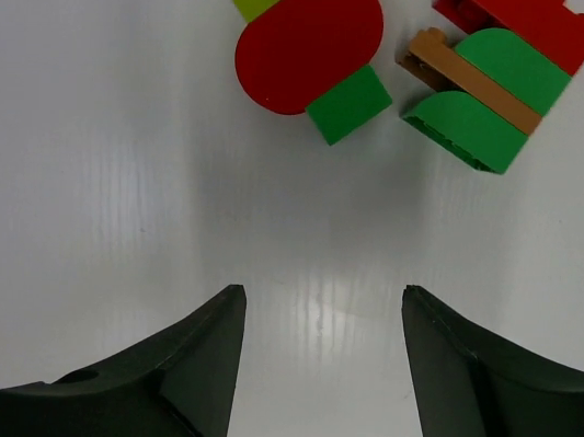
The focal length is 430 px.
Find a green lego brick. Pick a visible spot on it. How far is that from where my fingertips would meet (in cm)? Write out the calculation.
Where the fingertips would meet: at (322, 300), depth ≈ 14.9 cm
Green lego brick: at (359, 98), depth ≈ 17.5 cm
Forward = object depth - fingertip depth = 17.5 - 14.9 = 2.6 cm
Right of the fingertips ≈ 1.5 cm
Down from the fingertips ≈ -7.8 cm
Straight-line distance = √(forward² + right² + down²) = √(2.6² + 1.5² + (-7.8)²) = 8.4 cm
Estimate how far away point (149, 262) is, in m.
0.218
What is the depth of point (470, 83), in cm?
17.4
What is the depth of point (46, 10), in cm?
19.1
